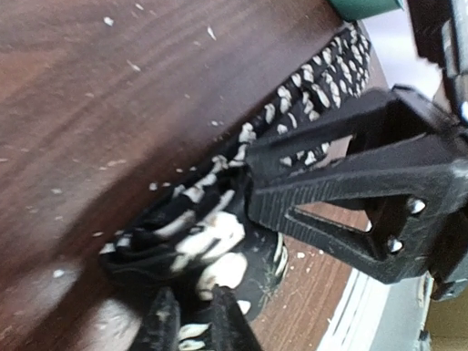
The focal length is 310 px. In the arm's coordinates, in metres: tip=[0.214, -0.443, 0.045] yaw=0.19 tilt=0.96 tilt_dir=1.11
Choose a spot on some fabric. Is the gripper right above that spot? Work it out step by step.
Fabric: at (194, 242)
Going straight down, the gripper lands at: (196, 297)
Gap right in the picture ≈ -0.002 m
Gap up in the picture ≈ 0.019 m
Picture right, in the arm's axes = (cos(yaw), sin(yaw)) = (cos(0.19), sin(0.19)) = (0.982, 0.189)
Picture up, in the arm's axes = (-sin(yaw), cos(yaw)) = (-0.189, 0.982)
Move = gap right × picture right + gap up × picture up = -0.002 × (0.982, 0.189) + 0.019 × (-0.189, 0.982) = (-0.006, 0.018) m
Target = tip + move = (0.214, -0.443) + (-0.006, 0.018) = (0.208, -0.425) m
Distance to move = √((-0.006)² + 0.018²) = 0.019 m
Lined up (within 0.02 m)? 0.019 < 0.02, so yes
